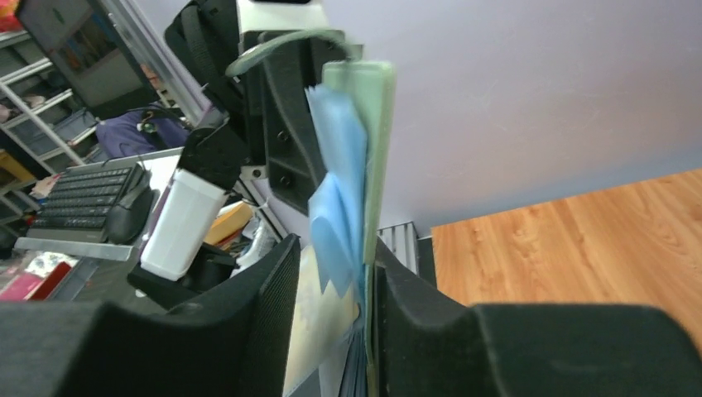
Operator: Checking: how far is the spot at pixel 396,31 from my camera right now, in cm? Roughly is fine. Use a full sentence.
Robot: The spot at pixel 396,31 lies at roughly 57 centimeters from the camera.
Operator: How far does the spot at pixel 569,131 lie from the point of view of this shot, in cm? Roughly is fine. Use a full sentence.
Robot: From the viewpoint of this photo, the spot at pixel 569,131 is 64 centimeters away.
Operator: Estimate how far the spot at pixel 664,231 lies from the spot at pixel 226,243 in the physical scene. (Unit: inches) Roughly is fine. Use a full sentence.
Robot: The spot at pixel 226,243 and the spot at pixel 664,231 are 35 inches apart.
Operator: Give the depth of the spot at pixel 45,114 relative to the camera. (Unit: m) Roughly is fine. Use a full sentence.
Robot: The distance from the camera to the spot at pixel 45,114 is 3.44 meters.
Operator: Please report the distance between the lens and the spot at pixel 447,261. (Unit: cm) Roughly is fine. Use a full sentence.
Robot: The depth of the spot at pixel 447,261 is 69 centimeters.
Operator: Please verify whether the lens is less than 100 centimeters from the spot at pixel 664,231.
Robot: yes
